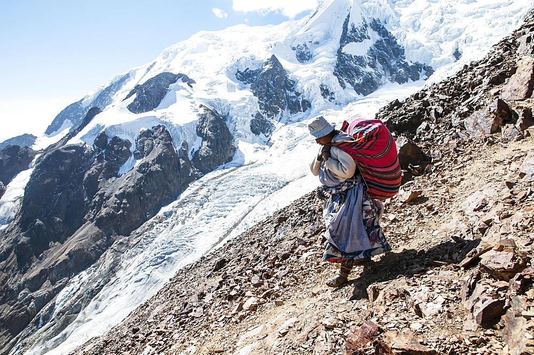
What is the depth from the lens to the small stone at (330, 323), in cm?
269.3
